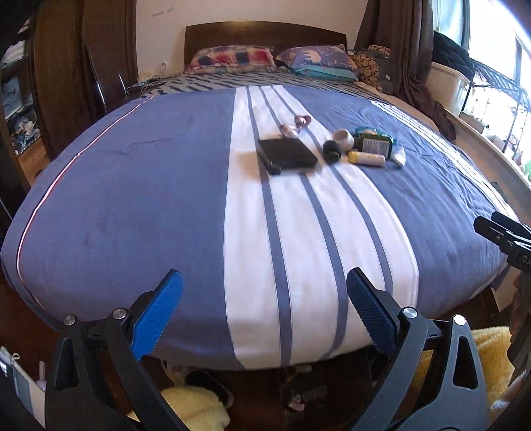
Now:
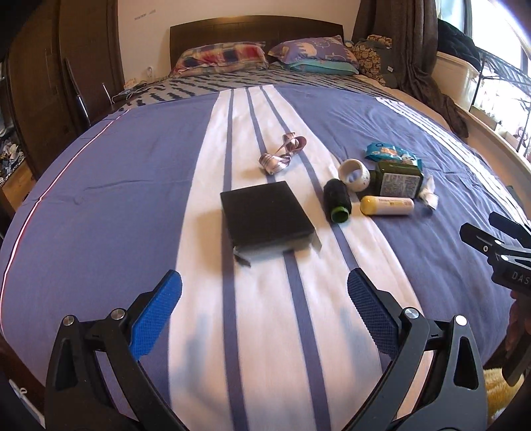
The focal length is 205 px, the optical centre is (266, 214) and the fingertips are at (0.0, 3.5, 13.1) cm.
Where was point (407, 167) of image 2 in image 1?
[381, 137]
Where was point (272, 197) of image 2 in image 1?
[291, 144]
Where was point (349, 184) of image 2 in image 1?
[339, 144]
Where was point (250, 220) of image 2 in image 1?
[278, 152]
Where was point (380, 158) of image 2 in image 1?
[363, 133]
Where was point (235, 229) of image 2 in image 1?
[270, 155]
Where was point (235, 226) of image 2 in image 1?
[270, 153]
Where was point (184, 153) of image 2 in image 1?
[219, 124]
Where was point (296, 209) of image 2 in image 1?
[306, 150]
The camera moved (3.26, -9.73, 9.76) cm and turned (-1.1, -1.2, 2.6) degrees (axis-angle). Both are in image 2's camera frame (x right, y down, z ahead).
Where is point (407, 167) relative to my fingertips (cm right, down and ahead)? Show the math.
Match in image 1: (381, 137)
Lens distortion: too large to triangulate
Estimated depth: about 20.6 cm
Right of the camera: about 17.5 cm
Down from the camera: about -5.8 cm
From the fingertips = (right, down, depth) - fingertips = (17.5, -5.8, 20.6) - (0.0, 3.5, 13.1) = (17.5, -9.3, 7.5) cm
Between the fingers? no
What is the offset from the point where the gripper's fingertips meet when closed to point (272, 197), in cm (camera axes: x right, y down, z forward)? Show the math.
Match in image 1: (291, 144)
Lens distortion: too large to triangulate
Estimated depth: about 19.5 cm
Right of the camera = (x - centre x) * depth / focal length = (272 - 266) * 19.5 / 205 = 0.6 cm
Down from the camera = (y - centre y) * depth / focal length = (197 - 214) * 19.5 / 205 = -1.6 cm
From the fingertips = (right, down, depth) - fingertips = (0.6, -1.6, 19.5) - (0.0, 3.5, 13.1) = (0.6, -5.1, 6.4) cm
Between the fingers? no
